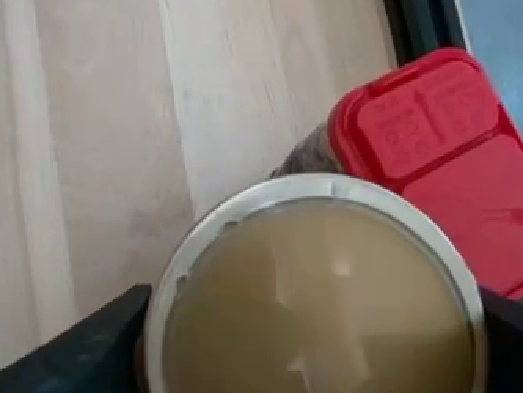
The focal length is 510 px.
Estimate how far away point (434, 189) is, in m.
0.123
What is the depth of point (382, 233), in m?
0.087
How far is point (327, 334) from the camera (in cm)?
8.1
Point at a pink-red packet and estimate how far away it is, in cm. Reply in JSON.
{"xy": [456, 164], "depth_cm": 12.5}
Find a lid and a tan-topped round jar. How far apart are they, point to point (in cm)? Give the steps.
Lid: at (159, 356), depth: about 8.2 cm
Tan-topped round jar: at (316, 335), depth: about 8.0 cm
Difference in the image plane: about 2.5 cm
Depth difference = 8.2 - 8.0 = 0.2 cm
Straight-line distance = sqrt(difference in the image plane^2 + depth difference^2) = sqrt(2.5^2 + 0.2^2) = 2.5 cm
